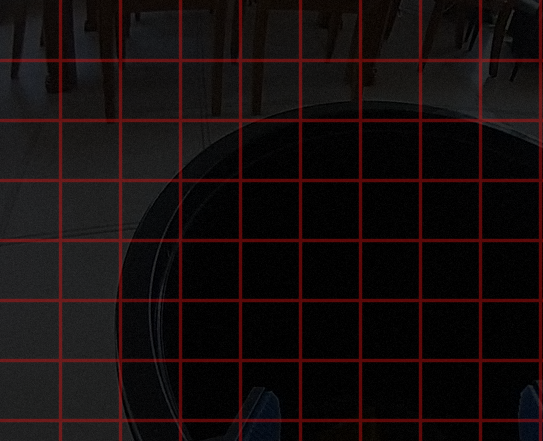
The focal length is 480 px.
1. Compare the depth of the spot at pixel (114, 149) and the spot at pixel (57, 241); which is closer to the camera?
spot at pixel (57, 241)
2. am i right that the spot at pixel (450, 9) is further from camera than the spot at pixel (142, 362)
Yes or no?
yes
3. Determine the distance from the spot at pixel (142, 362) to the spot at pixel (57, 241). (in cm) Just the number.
115
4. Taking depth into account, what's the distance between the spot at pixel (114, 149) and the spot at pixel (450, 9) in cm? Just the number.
236
